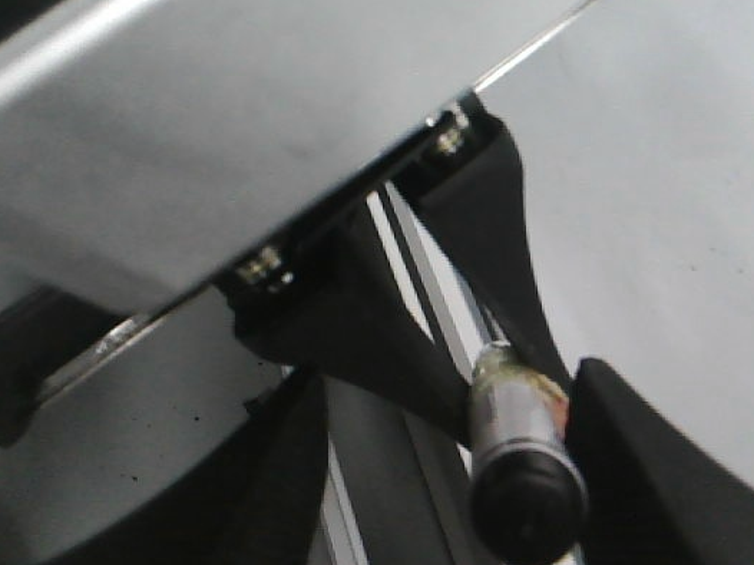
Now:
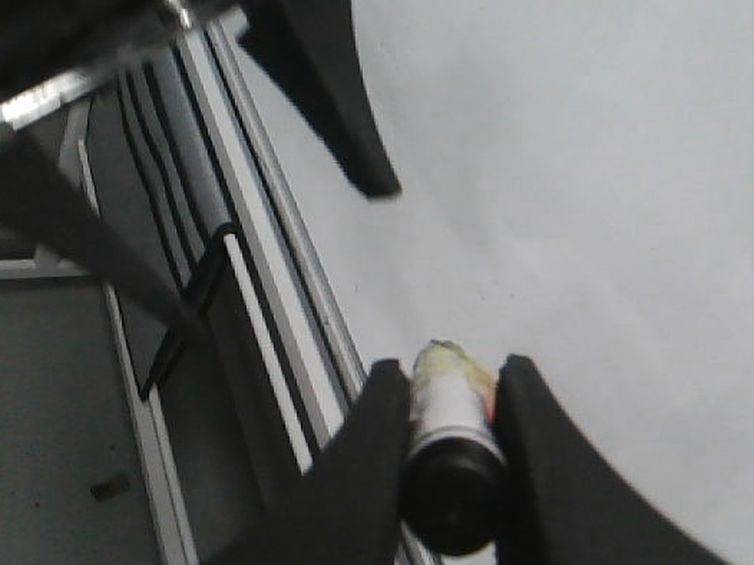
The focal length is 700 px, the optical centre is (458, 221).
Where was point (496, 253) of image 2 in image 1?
[708, 210]
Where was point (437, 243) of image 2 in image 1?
[619, 193]
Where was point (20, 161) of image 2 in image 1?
moved
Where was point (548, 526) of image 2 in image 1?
on the gripper
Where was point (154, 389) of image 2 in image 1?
hidden
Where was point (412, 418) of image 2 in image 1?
on the gripper
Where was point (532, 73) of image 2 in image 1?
out of view
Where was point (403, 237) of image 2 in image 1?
[571, 184]
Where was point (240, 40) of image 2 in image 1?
moved
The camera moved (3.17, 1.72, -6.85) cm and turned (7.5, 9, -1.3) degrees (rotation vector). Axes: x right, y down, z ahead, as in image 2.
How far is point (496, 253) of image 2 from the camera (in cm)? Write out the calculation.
In image 1: (708, 210)
Lens distortion: small
Corrected for the turn = (708, 210) rotated by (-7.5, -9, 1.3) degrees = (590, 305)
Shift in x = 590 − 496 = 94 px
Pixels from centre = 590 − 458 = 132 px
Depth = (focal length × move right − pixels from centre × move ahead) ÷ shift = (700 × 3.17 − 132 × (-6.85)) ÷ 94 = (2219 − (-904.2)) ÷ 94 = 3123.2 ÷ 94 = 33.2 cm
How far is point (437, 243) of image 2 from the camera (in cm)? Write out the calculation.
In image 1: (619, 193)
Lens distortion: small
Corrected for the turn = (619, 193) rotated by (-7.5, -9, 1.3) degrees = (506, 287)
Shift in x = 506 − 437 = 69 px
Pixels from centre = 506 − 458 = 48 px
Depth = (focal length × move right − pixels from centre × move ahead) ÷ shift = (700 × 3.17 − 48 × (-6.85)) ÷ 69 = (2219 − (-328.8)) ÷ 69 = 2547.8 ÷ 69 = 36.9 cm
